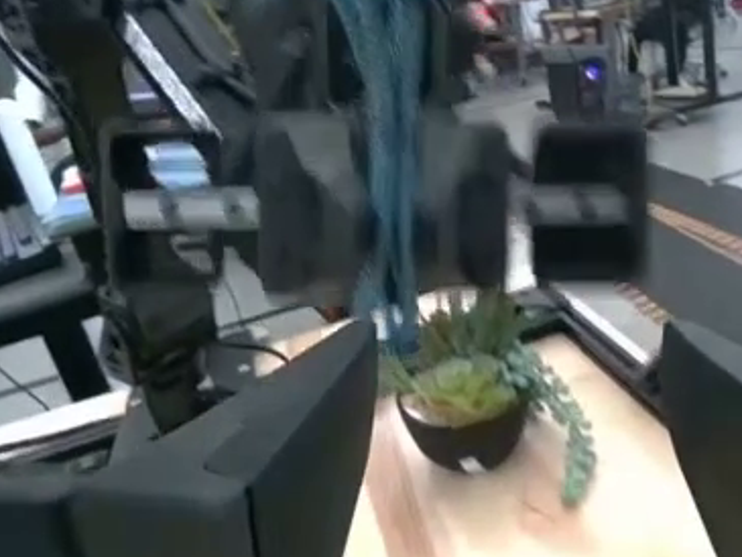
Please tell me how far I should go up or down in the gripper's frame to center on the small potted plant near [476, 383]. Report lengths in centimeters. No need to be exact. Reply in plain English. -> It's 21 cm down.
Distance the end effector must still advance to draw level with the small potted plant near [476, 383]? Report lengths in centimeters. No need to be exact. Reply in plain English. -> Approximately 32 cm.
